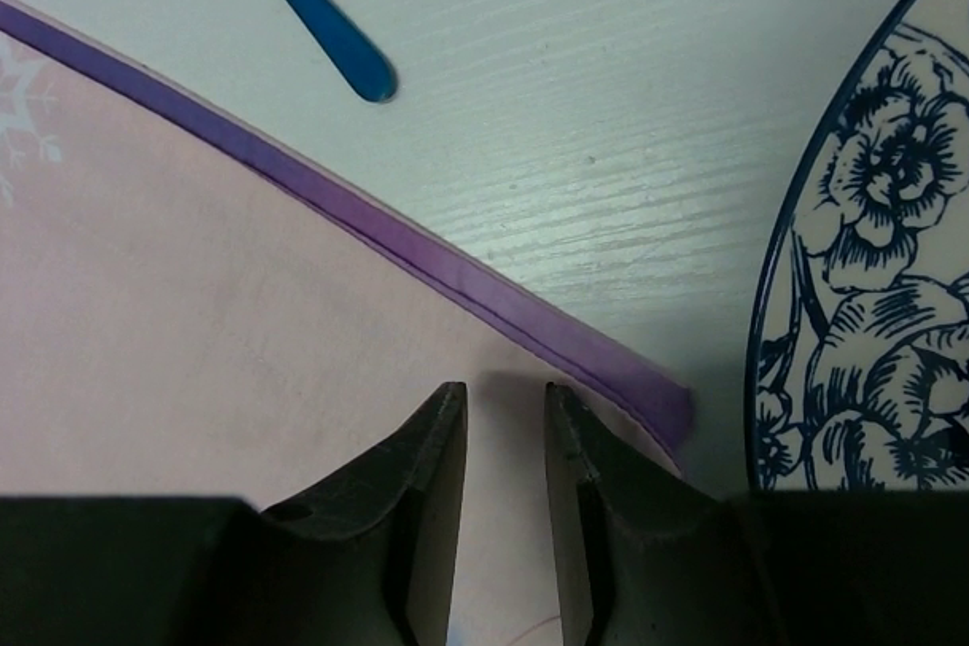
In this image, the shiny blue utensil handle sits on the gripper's left.
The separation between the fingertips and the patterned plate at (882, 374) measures 7.8cm.
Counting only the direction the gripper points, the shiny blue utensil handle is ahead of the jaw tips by 7.5cm.
